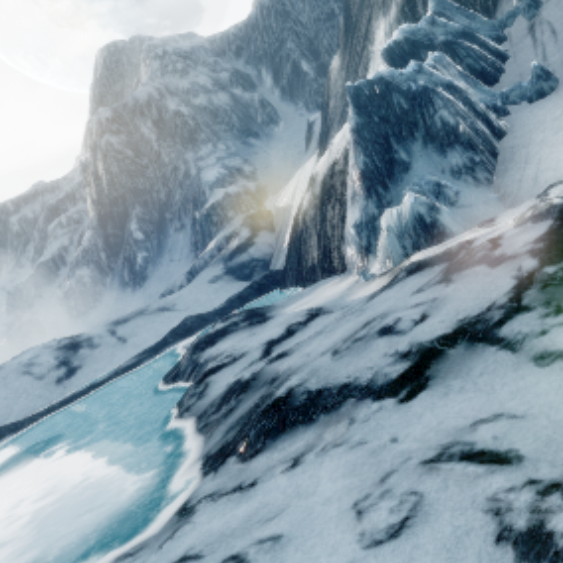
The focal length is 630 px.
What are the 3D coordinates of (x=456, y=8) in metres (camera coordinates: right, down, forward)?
(10.42, -16.24, 35.30)

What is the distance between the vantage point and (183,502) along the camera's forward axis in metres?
12.0

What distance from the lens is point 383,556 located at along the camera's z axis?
21.1ft

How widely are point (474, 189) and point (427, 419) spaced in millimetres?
15787

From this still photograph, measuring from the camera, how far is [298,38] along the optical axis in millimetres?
73358

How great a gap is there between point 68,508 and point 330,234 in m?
16.0

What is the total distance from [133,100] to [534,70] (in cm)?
5534

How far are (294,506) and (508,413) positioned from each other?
3.04m

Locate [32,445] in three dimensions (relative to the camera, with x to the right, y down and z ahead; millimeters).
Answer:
(-9273, 6061, 26446)

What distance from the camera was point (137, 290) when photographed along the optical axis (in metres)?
64.9

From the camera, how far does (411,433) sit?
29.3 feet

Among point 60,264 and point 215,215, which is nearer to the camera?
point 215,215

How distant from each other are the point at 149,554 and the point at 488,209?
1602 centimetres

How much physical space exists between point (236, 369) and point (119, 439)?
183 inches

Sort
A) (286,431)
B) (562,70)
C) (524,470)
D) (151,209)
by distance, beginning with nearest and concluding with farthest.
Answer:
(524,470), (286,431), (562,70), (151,209)

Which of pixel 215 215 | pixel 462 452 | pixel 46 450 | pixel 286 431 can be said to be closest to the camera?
pixel 462 452

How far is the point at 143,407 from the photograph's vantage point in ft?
78.1

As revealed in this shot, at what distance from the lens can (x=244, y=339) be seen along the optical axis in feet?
75.4

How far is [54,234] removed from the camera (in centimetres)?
8239

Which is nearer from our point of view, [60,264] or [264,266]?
[264,266]

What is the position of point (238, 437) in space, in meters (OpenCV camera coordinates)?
(-0.74, 2.93, 12.79)

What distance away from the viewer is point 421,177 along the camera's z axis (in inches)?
958

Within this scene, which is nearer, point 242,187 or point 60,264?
point 242,187
